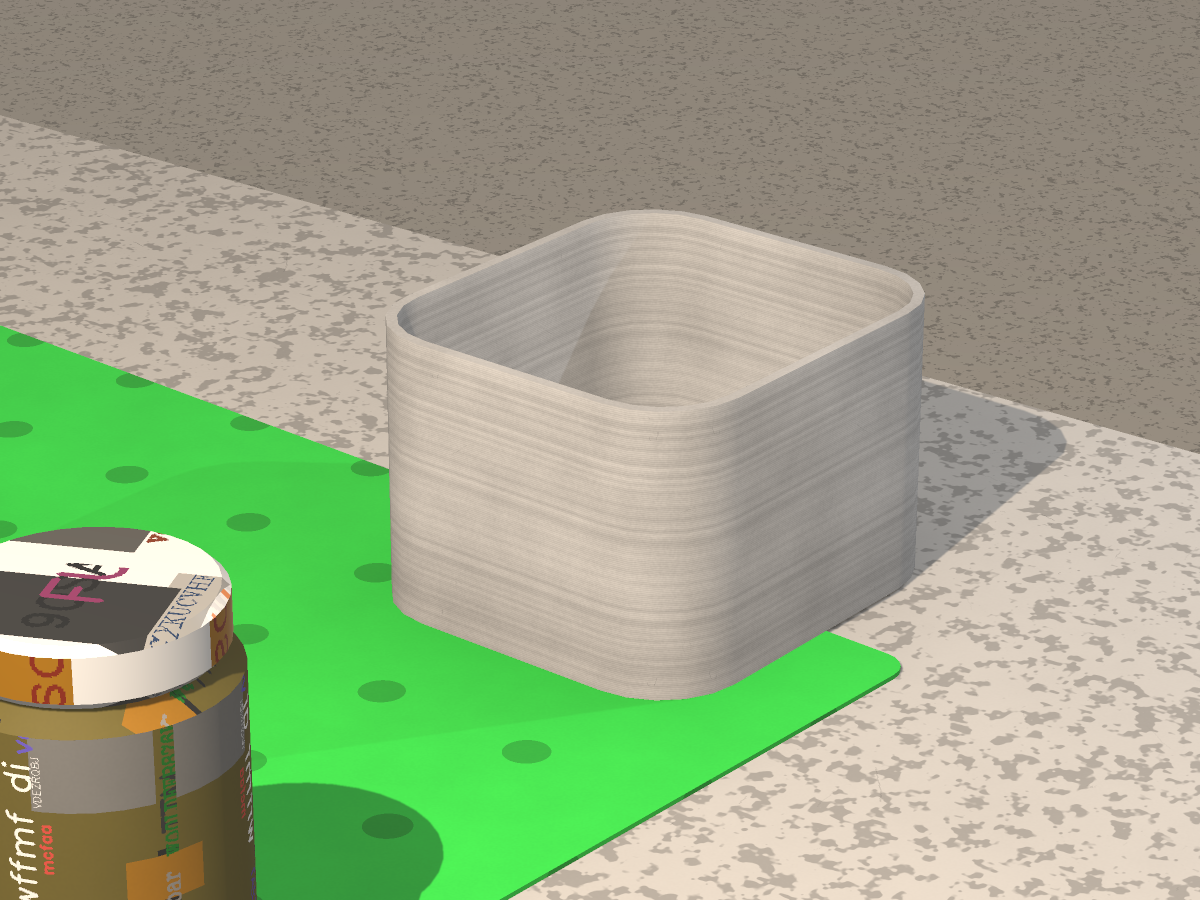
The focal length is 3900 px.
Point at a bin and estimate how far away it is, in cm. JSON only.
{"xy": [650, 495], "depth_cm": 102.4}
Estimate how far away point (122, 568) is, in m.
0.859
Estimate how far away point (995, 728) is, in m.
1.036
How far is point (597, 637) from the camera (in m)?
1.048
